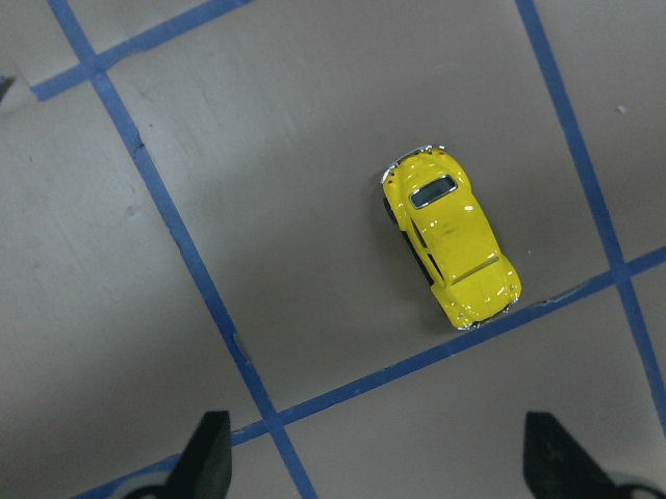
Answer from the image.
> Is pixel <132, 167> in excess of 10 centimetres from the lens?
Yes
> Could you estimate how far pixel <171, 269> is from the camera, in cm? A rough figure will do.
29 centimetres
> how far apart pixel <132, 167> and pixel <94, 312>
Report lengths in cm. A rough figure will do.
9 centimetres
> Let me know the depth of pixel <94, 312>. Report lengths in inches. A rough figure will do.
12 inches
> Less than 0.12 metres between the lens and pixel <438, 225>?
No
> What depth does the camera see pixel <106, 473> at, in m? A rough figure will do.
0.31 metres
